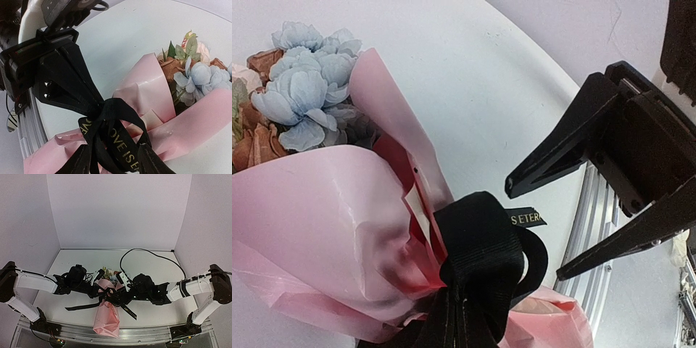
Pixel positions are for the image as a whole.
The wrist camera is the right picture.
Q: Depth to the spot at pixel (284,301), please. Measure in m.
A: 0.105 meters.
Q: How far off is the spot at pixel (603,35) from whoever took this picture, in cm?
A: 46.6 centimeters.
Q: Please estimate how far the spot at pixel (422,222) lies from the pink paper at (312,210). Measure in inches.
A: 2.3 inches.
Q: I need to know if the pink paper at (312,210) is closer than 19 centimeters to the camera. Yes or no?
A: Yes.
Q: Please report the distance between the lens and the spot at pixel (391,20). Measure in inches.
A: 12.9 inches.
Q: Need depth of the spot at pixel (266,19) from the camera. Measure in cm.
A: 22.2 centimeters.
